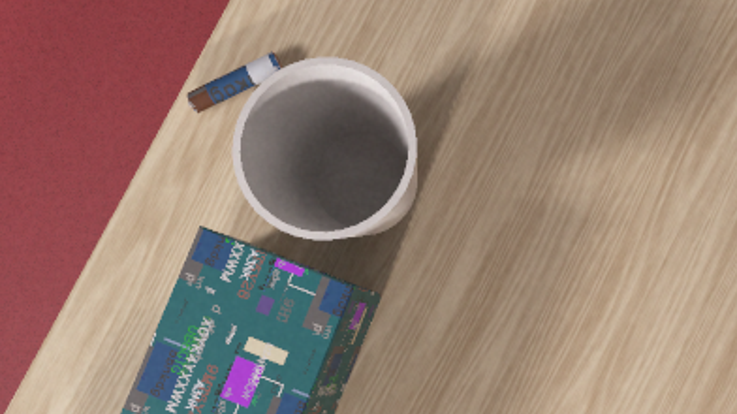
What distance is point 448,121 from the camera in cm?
58.6

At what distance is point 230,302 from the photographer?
0.510 m

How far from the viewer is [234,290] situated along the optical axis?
510mm

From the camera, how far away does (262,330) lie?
0.507 meters
